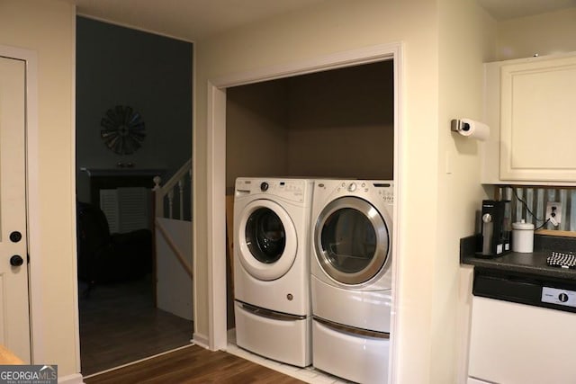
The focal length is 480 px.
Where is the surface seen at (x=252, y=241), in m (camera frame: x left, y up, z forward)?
(0.27, -0.37, 3.56)

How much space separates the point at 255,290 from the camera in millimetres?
3467

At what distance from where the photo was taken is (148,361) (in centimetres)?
338

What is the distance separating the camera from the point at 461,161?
2.67m

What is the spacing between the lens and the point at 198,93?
3662 mm

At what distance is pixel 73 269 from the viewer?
9.68 ft

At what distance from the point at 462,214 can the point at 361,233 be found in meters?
0.63

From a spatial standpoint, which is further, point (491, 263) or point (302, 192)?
point (302, 192)

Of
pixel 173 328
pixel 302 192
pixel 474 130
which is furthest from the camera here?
pixel 173 328

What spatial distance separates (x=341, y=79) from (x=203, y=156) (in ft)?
4.34

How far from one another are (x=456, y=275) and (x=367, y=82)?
70.5 inches

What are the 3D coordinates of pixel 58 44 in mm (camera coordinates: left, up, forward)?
(1372, 884, 2859)

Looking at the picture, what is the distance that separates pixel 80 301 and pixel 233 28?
3.35m

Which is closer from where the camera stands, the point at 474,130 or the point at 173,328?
the point at 474,130

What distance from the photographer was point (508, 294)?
2568 mm

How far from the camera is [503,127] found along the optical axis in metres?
2.86

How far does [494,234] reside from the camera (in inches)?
106

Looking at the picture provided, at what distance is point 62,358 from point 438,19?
2.87 metres

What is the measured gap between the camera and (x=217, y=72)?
11.5 feet

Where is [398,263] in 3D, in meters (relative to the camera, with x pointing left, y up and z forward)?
(-0.59, -0.38, 2.53)

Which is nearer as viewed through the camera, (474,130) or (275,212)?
(474,130)

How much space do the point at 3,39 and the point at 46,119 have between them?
1.56 feet

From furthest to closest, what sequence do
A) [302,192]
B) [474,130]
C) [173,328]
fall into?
1. [173,328]
2. [302,192]
3. [474,130]
